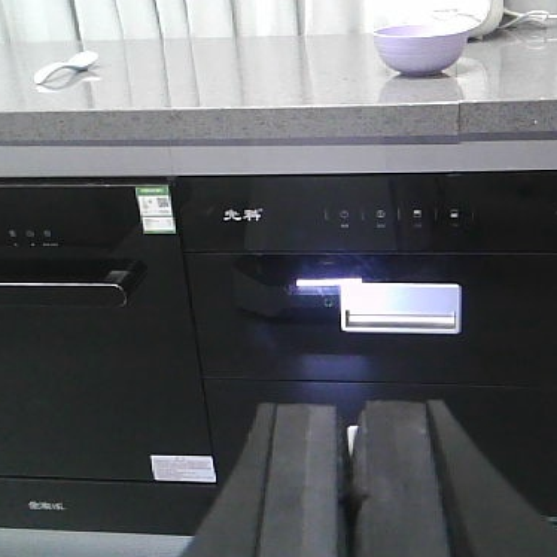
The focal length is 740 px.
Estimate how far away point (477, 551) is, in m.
0.073
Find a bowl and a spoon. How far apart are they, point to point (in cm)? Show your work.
Bowl: at (414, 49), depth ≈ 98.1 cm
Spoon: at (73, 61), depth ≈ 118.4 cm
Difference in the image plane ≈ 52.7 cm
Depth difference = 118.4 − 98.1 = 20.3 cm
Distance = √(difference in the image plane² + depth difference²) = √(52.7² + 20.3²) = 56.5 cm
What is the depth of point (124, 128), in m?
0.933
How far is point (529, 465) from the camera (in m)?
1.090
